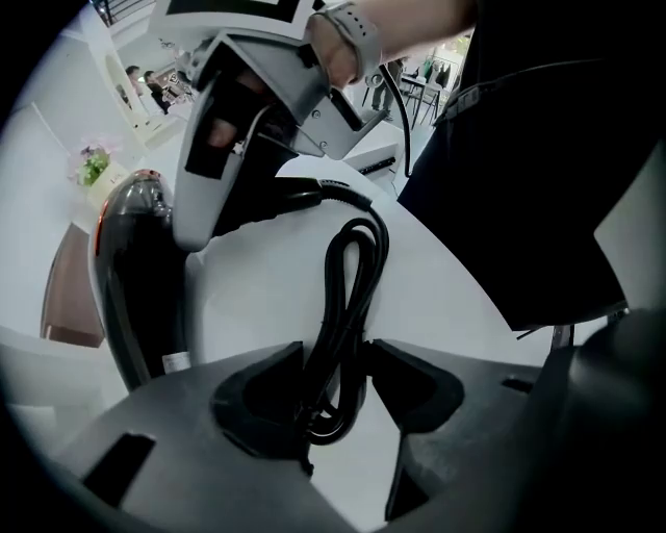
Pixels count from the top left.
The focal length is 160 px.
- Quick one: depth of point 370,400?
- 9.2 cm.
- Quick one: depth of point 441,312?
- 12.3 cm.
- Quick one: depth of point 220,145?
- 5.8 cm.
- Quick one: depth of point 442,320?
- 12.0 cm.
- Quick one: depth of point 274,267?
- 13.0 cm.
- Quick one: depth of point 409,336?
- 11.3 cm.
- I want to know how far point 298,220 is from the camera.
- 15.1 cm.
